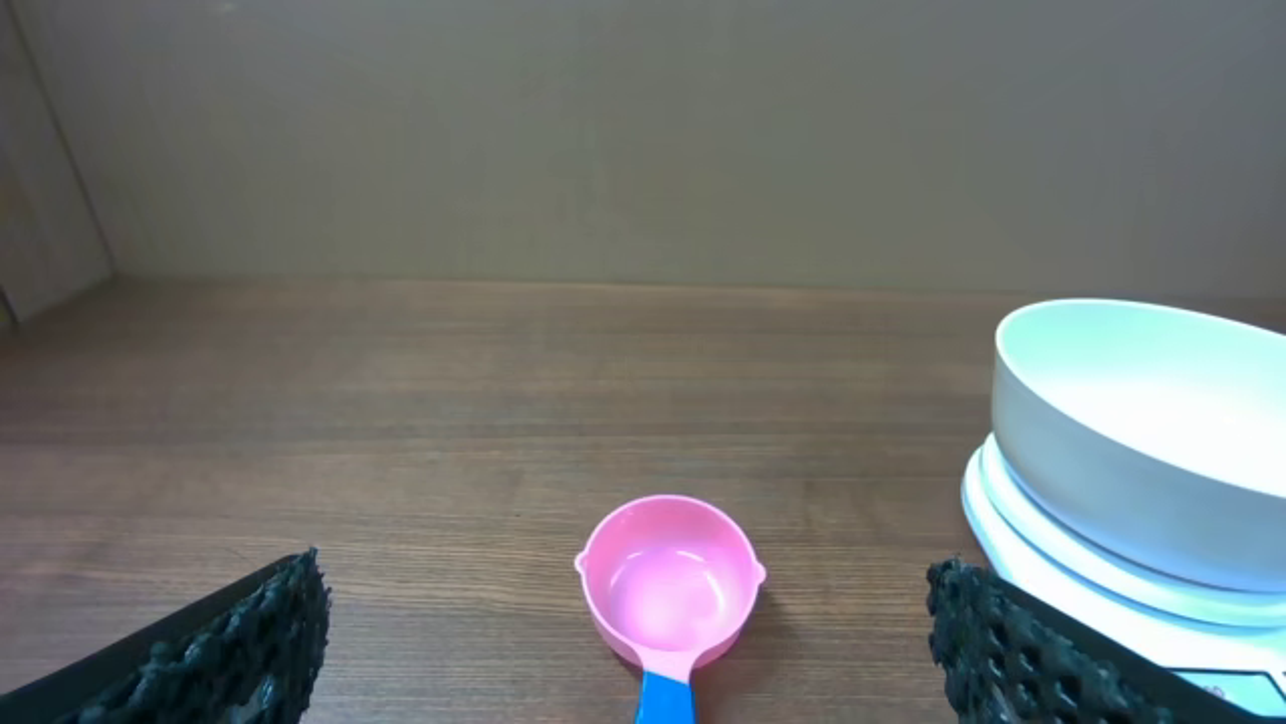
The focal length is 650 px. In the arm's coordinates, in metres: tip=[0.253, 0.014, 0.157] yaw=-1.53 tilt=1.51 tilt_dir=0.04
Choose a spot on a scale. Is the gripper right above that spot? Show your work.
Scale: at (1208, 632)
Going straight down, the gripper lands: below the image
Error right in the image ≈ 0.231 m
Error up in the image ≈ 0.110 m
Image right, in the arm's axes = (cos(yaw), sin(yaw)) = (cos(-1.53), sin(-1.53)) = (0.041, -0.999)
Image up, in the arm's axes = (-sin(yaw), cos(yaw)) = (0.999, 0.041)
Move = error right · image right + error up · image up = 0.231 · (0.041, -0.999) + 0.110 · (0.999, 0.041) = (0.119, -0.226) m
Goal = tip + move = (0.253, 0.014) + (0.119, -0.226) = (0.372, -0.212) m
Distance to move = √(0.119² + (-0.226)²) = 0.255 m
Lined up (within 0.02 m)? 0.255 ≥ 0.02, so no
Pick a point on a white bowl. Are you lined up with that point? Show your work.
White bowl: at (1140, 385)
Going straight down, the gripper lands: below the image
Error right in the image ≈ 0.271 m
Error up in the image ≈ 0.236 m
Image right, in the arm's axes = (cos(yaw), sin(yaw)) = (cos(-1.53), sin(-1.53)) = (0.041, -0.999)
Image up, in the arm's axes = (-sin(yaw), cos(yaw)) = (0.999, 0.041)
Move = error right · image right + error up · image up = 0.271 · (0.041, -0.999) + 0.236 · (0.999, 0.041) = (0.247, -0.261) m
Goal = tip + move = (0.253, 0.014) + (0.247, -0.261) = (0.500, -0.247) m
Distance to move = √(0.247² + (-0.261)²) = 0.359 m
Lined up (within 0.02 m)? 0.359 ≥ 0.02, so no
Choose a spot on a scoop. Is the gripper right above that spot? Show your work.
Scoop: at (672, 572)
Going straight down, the gripper lands: below the image
Error right in the image ≈ 0.014 m
Error up in the image ≈ 0.152 m
Image right, in the arm's axes = (cos(yaw), sin(yaw)) = (cos(-1.53), sin(-1.53)) = (0.041, -0.999)
Image up, in the arm's axes = (-sin(yaw), cos(yaw)) = (0.999, 0.041)
Move = error right · image right + error up · image up = 0.014 · (0.041, -0.999) + 0.152 · (0.999, 0.041) = (0.152, -0.008) m
Goal = tip + move = (0.253, 0.014) + (0.152, -0.008) = (0.405, 0.006) m
Distance to move = √(0.152² + (-0.008)²) = 0.152 m
Lined up (within 0.02 m)? 0.152 ≥ 0.02, so no
